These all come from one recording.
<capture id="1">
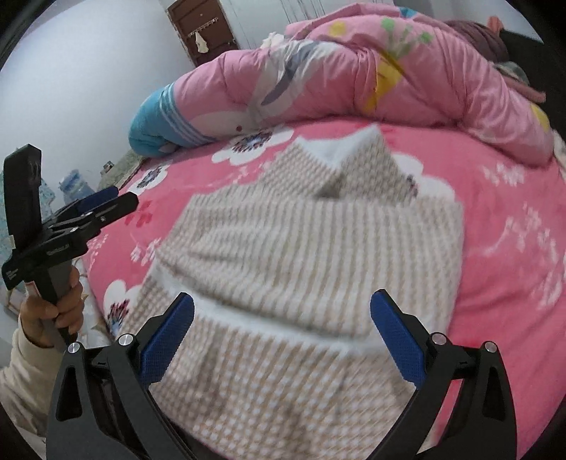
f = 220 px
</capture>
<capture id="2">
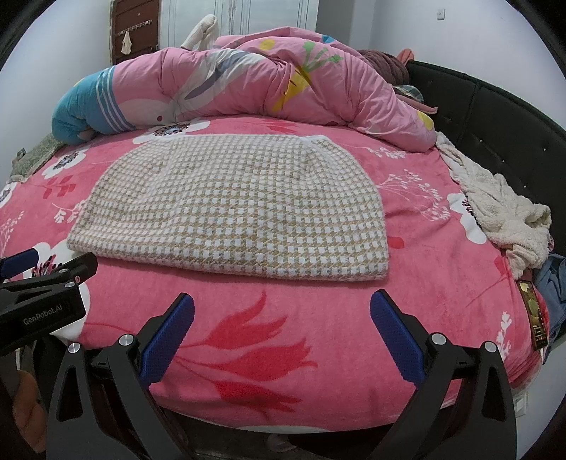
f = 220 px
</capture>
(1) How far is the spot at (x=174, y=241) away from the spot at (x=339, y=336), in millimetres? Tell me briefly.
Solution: That's roughly 201 mm.
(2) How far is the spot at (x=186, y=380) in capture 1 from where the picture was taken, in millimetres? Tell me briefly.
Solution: 191 mm from the camera.
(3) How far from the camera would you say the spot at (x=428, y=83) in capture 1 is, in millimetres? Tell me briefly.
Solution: The camera is 321 mm from the spot at (x=428, y=83) in capture 1.
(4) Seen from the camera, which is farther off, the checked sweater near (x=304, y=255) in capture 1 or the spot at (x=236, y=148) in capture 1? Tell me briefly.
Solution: The spot at (x=236, y=148) in capture 1 is the more distant one.
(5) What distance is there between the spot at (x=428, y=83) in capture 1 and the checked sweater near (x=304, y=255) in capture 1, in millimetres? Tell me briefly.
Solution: I get 492 mm.
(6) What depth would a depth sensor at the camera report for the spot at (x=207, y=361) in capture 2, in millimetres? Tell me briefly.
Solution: About 169 mm.
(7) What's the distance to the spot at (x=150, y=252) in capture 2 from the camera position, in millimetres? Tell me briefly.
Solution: Estimated at 217 mm.
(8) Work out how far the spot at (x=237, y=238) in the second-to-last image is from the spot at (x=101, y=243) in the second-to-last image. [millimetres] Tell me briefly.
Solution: Close to 568 mm.
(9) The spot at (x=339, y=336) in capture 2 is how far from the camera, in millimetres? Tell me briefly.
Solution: It's about 194 mm away.
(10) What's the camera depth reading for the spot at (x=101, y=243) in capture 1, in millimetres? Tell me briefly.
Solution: 525 mm from the camera.
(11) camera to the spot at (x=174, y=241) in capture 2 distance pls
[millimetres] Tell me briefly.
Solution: I'd estimate 222 mm.
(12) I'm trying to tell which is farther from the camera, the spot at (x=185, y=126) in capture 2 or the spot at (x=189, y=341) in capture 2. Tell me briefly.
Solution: It would be the spot at (x=185, y=126) in capture 2.
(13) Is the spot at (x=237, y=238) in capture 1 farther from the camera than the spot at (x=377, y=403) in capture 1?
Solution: Yes
